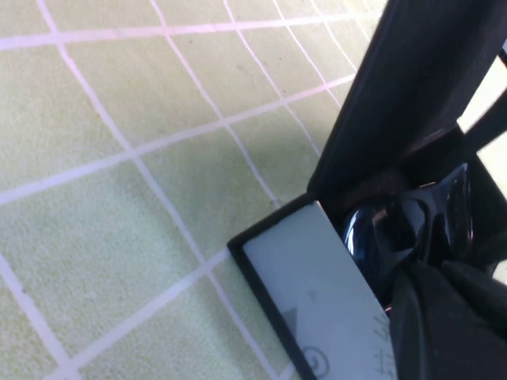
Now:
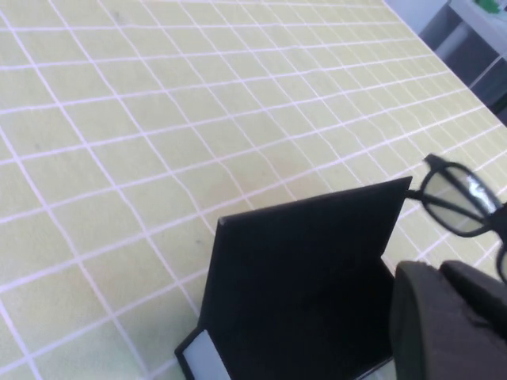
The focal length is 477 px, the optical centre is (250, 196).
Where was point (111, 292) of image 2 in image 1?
[122, 112]
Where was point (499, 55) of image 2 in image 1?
out of view
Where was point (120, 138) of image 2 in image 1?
out of view
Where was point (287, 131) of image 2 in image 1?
out of view
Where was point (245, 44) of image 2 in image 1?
out of view
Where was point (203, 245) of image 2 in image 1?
[247, 73]
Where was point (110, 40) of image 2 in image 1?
out of view
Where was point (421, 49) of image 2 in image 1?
out of view
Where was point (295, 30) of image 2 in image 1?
out of view
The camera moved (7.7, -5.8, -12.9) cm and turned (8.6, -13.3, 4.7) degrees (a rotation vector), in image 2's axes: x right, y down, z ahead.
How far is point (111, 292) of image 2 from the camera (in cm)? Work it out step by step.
Match in image 1: (122, 112)
Lens distortion: small
With the camera's turn undone = (122, 112) rotated by (-8.6, 13.3, -4.7) degrees = (233, 192)
Parallax in x = 233 − 111 = 122 px
Pixels from centre = 233 − 250 = -17 px
Depth = (focal length × move right − pixels from centre × move ahead) / parallax = (477 × 7.7 − (-17) × (-12.9)) / 122 = (3672.9 − 219.3) / 122 = 3453.6 / 122 = 28.3 cm
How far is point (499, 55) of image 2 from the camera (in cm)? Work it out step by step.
Match in image 1: out of view, so can't triangulate
Depth ≈ 97.9 cm
